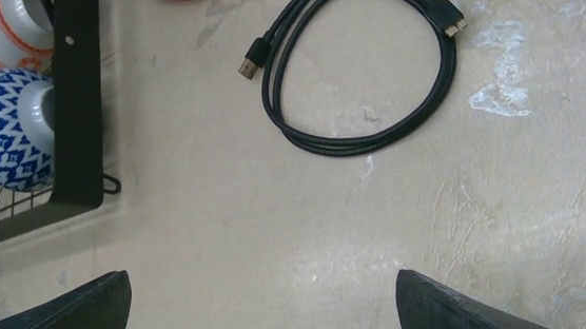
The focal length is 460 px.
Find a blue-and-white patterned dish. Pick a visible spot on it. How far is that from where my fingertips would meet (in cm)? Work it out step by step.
Where the fingertips would meet: at (259, 279), depth ≈ 14.6 cm
Blue-and-white patterned dish: at (5, 97), depth ≈ 37.1 cm
Ahead = object depth - fingertip depth = 37.1 - 14.6 = 22.5 cm
Right of the fingertips ≈ -21.1 cm
Down from the fingertips ≈ -9.2 cm
Distance = √(ahead² + right² + down²) = √(22.5² + (-21.1)² + (-9.2)²) = 32.2 cm
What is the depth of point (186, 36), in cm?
41.3
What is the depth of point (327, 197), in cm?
31.1
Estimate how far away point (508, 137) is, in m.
0.256
